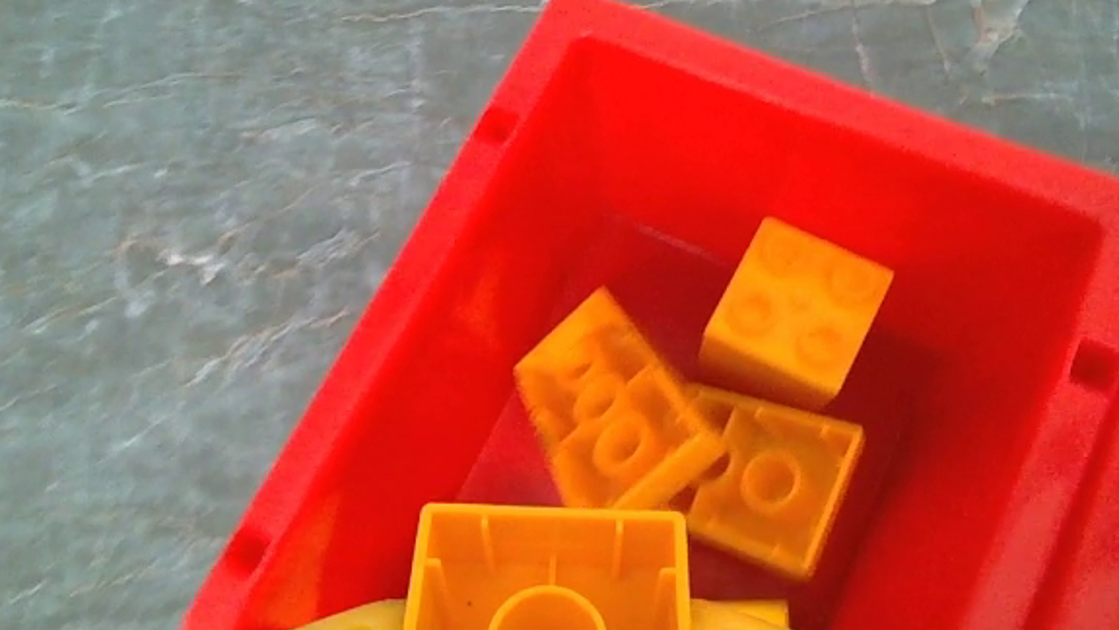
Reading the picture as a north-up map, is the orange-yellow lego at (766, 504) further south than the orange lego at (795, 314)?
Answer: Yes.
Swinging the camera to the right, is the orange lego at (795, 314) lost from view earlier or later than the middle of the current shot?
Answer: Later.
